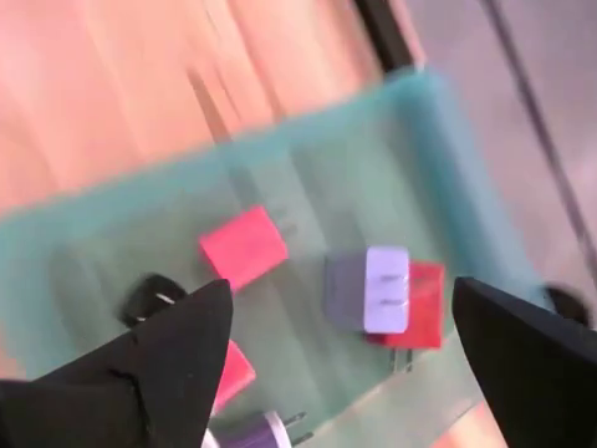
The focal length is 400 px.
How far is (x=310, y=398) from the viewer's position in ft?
0.82

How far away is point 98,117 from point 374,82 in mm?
186

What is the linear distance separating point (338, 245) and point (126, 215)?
13.1 centimetres

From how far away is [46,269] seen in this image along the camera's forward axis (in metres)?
0.21

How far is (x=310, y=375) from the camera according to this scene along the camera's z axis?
25.1 centimetres

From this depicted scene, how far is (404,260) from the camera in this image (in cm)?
21.5

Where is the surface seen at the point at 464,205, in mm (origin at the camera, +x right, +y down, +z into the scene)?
(116, -13, 275)

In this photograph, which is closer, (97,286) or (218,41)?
(97,286)

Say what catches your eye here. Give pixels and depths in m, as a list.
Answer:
- red block [243,245]: 0.210 m

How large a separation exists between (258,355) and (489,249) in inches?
6.70

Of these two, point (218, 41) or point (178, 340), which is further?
point (218, 41)

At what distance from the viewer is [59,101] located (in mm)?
224

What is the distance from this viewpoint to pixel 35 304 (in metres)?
0.21

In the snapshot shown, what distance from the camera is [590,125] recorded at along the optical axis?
116.8 cm

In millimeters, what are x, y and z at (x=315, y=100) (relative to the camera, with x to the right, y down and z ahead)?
(12, -85, 276)

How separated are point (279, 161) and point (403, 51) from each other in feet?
0.42

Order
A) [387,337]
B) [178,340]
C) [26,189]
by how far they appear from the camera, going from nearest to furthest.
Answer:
1. [178,340]
2. [26,189]
3. [387,337]

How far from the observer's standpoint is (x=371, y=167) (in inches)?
11.12
